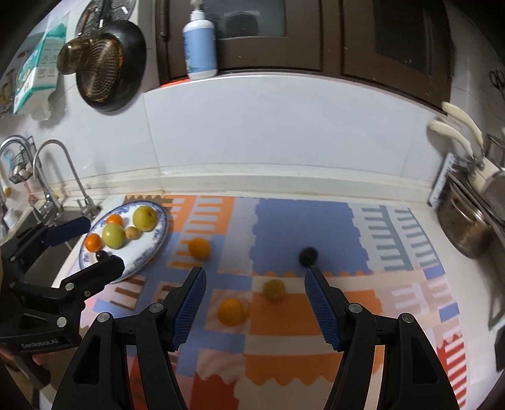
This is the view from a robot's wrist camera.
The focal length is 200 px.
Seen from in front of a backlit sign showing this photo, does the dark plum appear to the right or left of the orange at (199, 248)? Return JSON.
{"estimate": "right"}
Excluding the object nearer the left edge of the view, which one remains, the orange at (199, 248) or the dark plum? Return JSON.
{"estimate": "the dark plum"}
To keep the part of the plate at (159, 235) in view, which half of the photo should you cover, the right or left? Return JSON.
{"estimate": "right"}
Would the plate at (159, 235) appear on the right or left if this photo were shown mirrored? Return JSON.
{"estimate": "right"}
